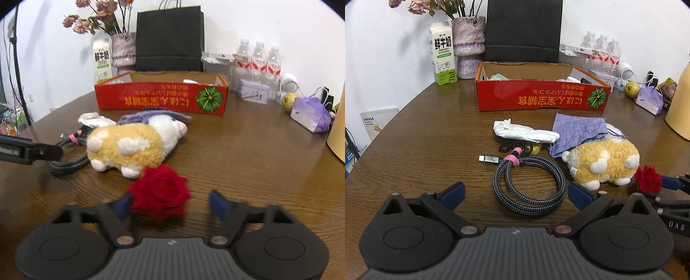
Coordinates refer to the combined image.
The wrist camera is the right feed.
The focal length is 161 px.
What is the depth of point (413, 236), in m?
0.05
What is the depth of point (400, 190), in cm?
17.3
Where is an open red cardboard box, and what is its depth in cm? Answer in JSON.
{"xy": [539, 97], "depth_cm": 33.6}
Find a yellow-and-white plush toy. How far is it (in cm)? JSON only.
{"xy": [604, 163], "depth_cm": 16.3}
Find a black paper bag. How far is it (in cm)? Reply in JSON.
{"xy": [523, 30], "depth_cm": 44.0}
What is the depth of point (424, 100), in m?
0.41
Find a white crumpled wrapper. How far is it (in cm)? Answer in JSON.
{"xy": [523, 131], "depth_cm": 23.9}
